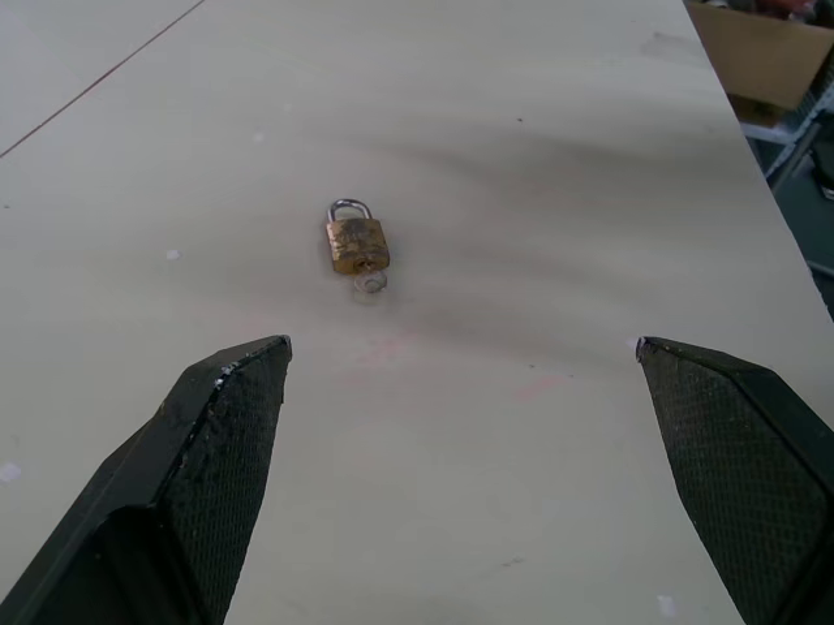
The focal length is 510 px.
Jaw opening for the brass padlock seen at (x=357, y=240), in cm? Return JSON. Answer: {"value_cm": 2}
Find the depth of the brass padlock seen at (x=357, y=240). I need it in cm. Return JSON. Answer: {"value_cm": 21}
